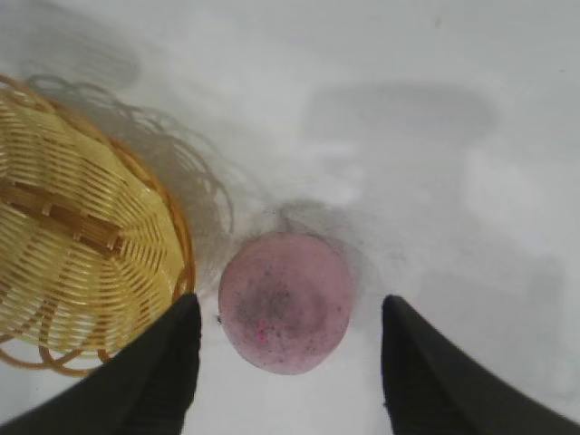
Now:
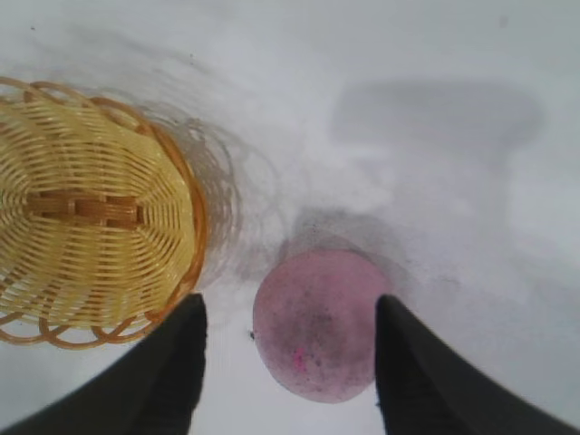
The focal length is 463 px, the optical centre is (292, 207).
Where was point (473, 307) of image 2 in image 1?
[419, 281]
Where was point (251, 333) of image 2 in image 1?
[218, 317]
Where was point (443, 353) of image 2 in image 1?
on the gripper
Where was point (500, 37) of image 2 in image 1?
[436, 35]
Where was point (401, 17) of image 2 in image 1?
[347, 17]
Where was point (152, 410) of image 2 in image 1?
on the gripper
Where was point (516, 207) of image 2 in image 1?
[453, 189]
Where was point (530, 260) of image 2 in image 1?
[467, 236]
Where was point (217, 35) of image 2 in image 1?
[175, 34]
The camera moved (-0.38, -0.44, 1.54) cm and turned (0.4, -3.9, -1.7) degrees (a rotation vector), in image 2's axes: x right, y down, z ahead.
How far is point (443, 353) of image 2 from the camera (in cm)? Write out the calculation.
Match in image 1: it moves with the camera, so can't triangulate
Depth ≈ 9.2 cm
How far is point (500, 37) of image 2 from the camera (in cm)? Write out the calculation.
Match in image 1: (436, 35)
Lens distortion: small
Corrected for the turn = (436, 35) rotated by (-0.4, 3.9, 1.7) degrees = (476, 39)
Parallax in x = 476 - 500 = -24 px
Pixels from centre = 476 - 292 = 184 px
Depth = (focal length · move right - pixels from centre · move ahead) / parallax = (463 · (-0.38) - 184 · 1.54) / (-24) = (-175.94 - 283.36) / (-24) = -459.3 / (-24) = 19.1 cm
